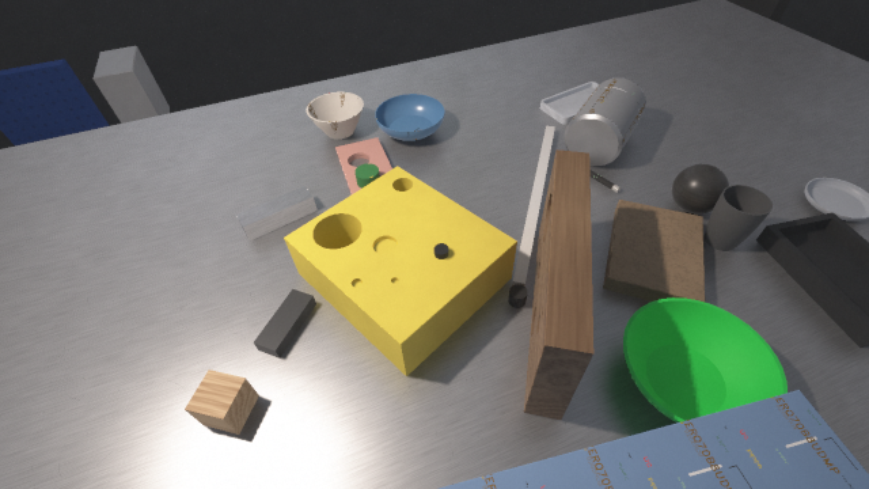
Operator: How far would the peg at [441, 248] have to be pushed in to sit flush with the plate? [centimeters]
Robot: Approximately 0.7 centimetres
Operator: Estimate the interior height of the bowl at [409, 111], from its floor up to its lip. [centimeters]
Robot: Approximately 2.5 centimetres
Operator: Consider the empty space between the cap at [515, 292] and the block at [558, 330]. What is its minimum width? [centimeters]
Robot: Approximately 0.7 centimetres
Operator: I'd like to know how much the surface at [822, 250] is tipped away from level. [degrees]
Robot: Approximately 0 deg
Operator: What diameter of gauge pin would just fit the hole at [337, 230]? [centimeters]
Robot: Approximately 4.9 centimetres
